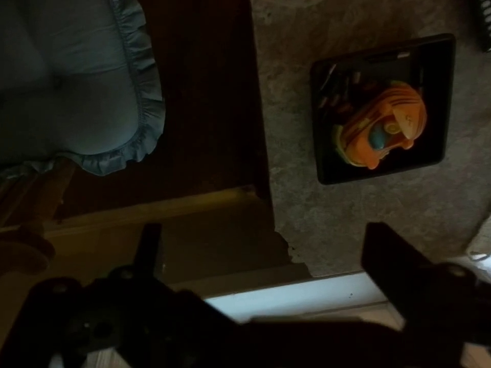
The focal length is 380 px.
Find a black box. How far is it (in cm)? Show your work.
Pixel: (435, 148)
Edges: (312, 123), (451, 97)
Apparent span = √((451 - 312)² + (123 - 97)²) = 141 px
Real span ≈ 18.2 cm
Depth = focal length · real span / apparent span = 380 · 18.2 / 141 = 49.0 cm
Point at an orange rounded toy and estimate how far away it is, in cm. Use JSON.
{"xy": [384, 122], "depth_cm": 48.1}
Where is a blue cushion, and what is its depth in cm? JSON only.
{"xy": [54, 82], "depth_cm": 63.1}
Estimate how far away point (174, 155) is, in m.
1.194
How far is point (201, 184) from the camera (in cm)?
125.2
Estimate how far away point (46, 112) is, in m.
0.637
